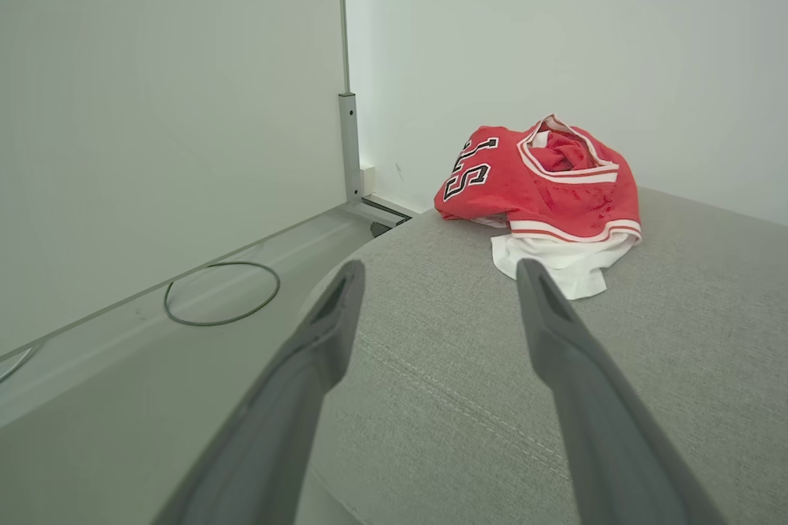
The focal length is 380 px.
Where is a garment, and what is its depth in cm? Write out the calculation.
Location: (544, 189)
Edge pixels: (463, 146), (623, 256)
Apparent size = √((623 - 463)² + (256 - 146)²) = 194 px
True size ≈ 20.3 cm
Distance = focal length × true size / apparent size = 380 × 20.3 / 194 = 39.8 cm
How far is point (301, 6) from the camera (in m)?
0.786
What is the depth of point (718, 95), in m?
0.613
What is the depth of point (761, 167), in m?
0.615
